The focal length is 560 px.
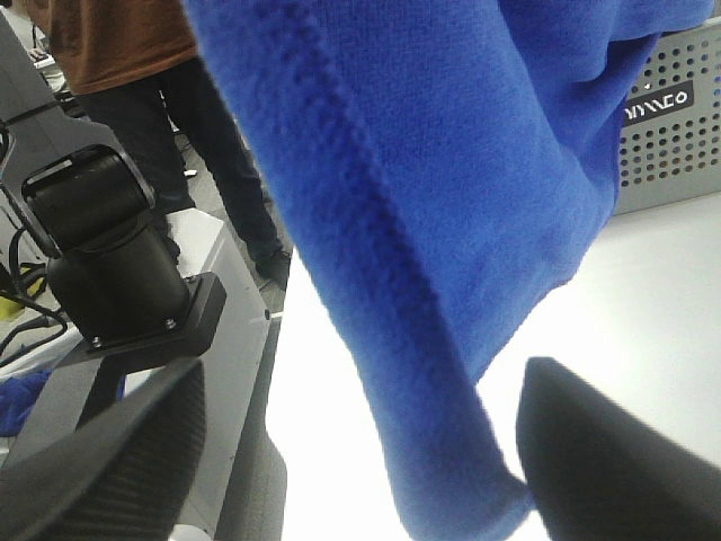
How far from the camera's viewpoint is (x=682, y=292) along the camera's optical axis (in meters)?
0.397

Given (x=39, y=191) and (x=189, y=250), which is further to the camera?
(x=189, y=250)

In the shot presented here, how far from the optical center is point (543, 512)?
108mm

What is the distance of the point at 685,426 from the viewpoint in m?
0.319

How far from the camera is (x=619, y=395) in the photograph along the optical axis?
34.7 cm

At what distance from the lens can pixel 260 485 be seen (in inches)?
43.14

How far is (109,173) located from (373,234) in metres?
0.369

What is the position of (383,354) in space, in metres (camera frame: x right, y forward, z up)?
(0.004, 0.087, -0.016)

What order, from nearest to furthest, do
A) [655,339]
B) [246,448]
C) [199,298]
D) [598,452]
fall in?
[598,452], [655,339], [199,298], [246,448]

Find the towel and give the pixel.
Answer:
[451, 169]

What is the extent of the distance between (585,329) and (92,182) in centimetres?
35.7

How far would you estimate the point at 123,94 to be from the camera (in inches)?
47.42

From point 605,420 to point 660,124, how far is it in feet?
1.354

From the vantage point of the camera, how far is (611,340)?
382 millimetres

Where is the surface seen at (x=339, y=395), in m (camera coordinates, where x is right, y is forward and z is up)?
(-0.015, 0.413, -0.105)

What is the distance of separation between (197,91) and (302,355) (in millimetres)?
1004

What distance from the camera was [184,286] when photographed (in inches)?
18.86

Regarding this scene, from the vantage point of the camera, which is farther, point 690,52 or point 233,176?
point 233,176
